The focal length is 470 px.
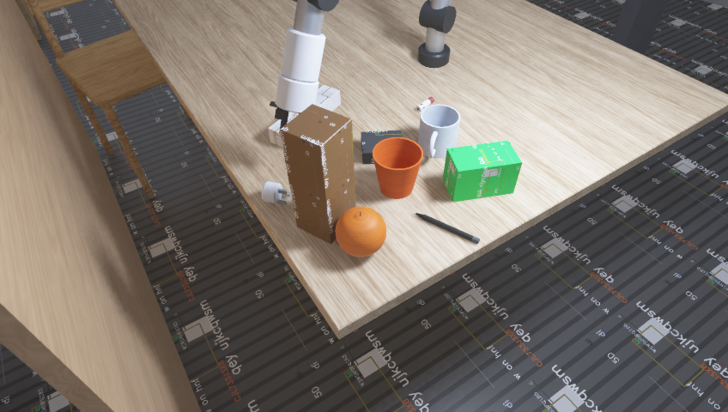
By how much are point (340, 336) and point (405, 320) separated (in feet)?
2.664

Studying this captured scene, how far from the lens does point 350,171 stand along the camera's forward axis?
0.755m

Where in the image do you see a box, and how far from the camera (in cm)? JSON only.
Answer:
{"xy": [481, 171], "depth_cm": 82.0}

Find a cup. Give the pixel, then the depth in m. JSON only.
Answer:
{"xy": [397, 159], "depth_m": 0.890}

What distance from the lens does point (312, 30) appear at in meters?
0.773

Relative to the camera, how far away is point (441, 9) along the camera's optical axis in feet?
3.603

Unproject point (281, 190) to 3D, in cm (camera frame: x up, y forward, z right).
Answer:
(2.7, 85.3, -14.9)

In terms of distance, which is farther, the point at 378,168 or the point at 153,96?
the point at 153,96

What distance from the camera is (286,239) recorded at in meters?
0.811

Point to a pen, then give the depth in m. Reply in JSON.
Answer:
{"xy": [448, 227], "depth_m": 0.811}

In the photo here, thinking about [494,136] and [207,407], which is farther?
[207,407]

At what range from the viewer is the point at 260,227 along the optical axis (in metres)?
1.763

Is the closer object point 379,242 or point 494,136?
point 379,242

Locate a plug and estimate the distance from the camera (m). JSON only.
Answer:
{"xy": [274, 193], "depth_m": 0.845}

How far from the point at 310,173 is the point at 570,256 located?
1257mm

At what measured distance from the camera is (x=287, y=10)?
4.705 feet

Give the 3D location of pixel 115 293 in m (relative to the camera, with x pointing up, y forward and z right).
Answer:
(-0.156, 0.847, -0.444)

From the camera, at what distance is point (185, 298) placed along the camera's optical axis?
5.103ft

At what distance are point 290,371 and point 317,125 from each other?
928 millimetres

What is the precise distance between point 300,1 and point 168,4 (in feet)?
3.054

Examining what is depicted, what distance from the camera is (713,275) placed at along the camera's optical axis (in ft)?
5.197
